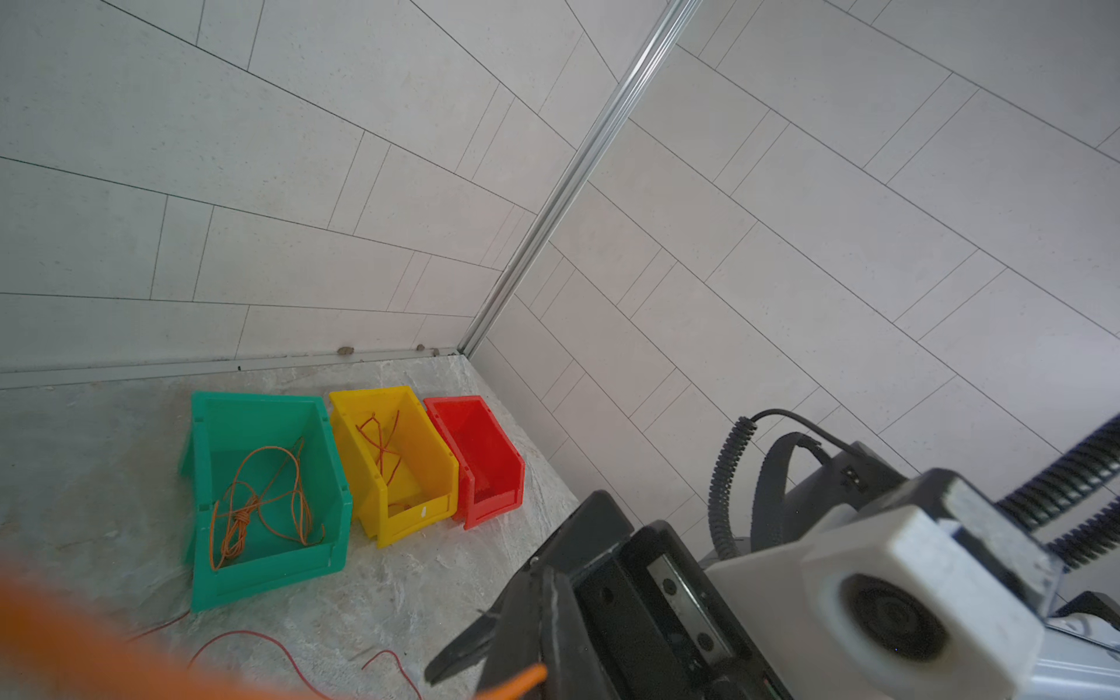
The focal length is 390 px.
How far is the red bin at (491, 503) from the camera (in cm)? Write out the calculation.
Actual size: about 17.9 cm
Opposite edges: (465, 396), (495, 516)
Size in the image = sqrt((495 - 465)^2 + (516 - 396)^2) = 124 px
Distance from the camera = focal length * actual size / size in the image = 390 * 17.9 / 124 = 56.3 cm
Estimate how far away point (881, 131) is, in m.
0.540
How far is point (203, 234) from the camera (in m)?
0.432
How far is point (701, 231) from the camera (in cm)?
66.1
